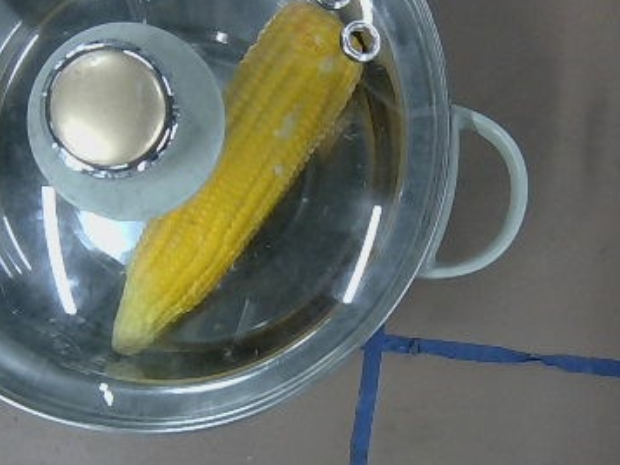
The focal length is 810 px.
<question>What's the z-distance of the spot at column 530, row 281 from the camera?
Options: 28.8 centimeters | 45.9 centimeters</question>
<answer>45.9 centimeters</answer>
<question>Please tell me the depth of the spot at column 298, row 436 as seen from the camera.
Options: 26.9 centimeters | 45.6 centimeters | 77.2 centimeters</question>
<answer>45.6 centimeters</answer>
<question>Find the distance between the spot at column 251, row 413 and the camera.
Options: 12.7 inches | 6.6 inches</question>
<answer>12.7 inches</answer>
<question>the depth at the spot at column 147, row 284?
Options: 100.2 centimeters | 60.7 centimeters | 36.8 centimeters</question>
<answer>36.8 centimeters</answer>
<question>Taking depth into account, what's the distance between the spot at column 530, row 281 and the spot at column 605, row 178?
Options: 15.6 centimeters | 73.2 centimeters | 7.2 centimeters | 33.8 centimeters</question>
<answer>7.2 centimeters</answer>
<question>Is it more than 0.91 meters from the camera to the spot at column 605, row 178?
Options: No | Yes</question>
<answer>No</answer>
